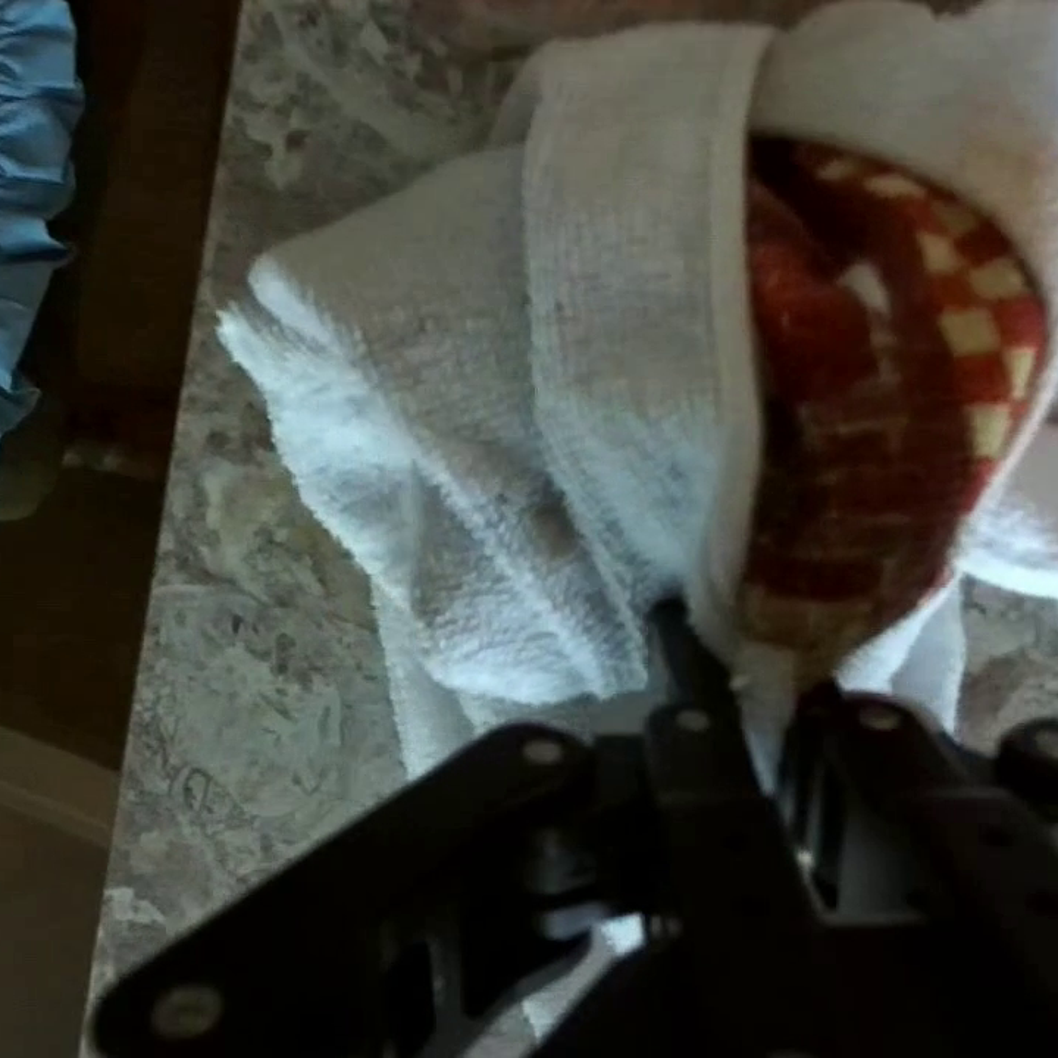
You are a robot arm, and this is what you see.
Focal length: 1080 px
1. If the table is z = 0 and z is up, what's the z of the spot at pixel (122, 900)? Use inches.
It's 0.0 inches up.
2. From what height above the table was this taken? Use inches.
It's 9.5 inches up.
